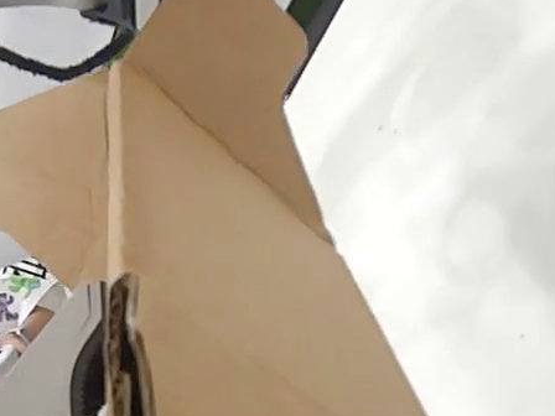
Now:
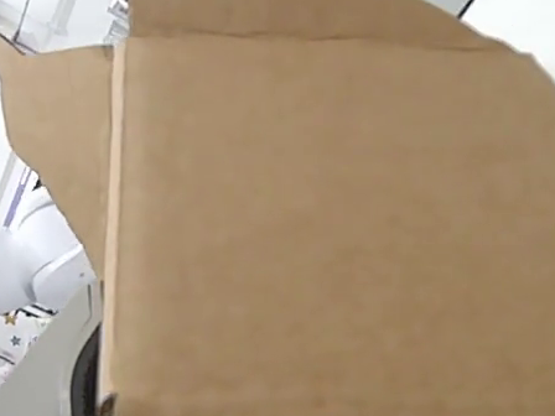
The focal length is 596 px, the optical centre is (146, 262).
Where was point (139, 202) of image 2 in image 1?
moved
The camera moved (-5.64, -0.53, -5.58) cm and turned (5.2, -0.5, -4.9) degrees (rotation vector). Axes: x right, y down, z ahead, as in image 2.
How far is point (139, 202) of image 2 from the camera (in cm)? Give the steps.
Match in image 1: it moved, so can't triangulate
Depth: about 7.7 cm
